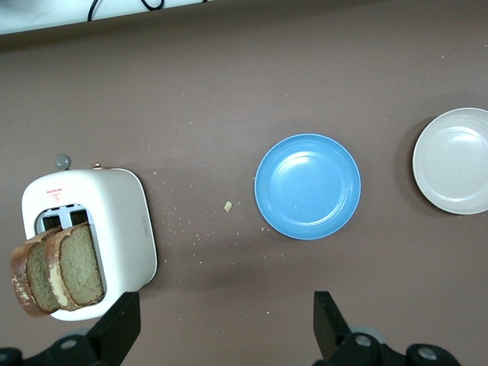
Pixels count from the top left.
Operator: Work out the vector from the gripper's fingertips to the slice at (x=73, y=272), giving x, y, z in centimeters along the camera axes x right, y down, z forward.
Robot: -21.5, 5.0, 21.8
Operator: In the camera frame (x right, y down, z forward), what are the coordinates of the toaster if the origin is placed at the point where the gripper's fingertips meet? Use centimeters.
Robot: -19.9, -4.5, 26.8
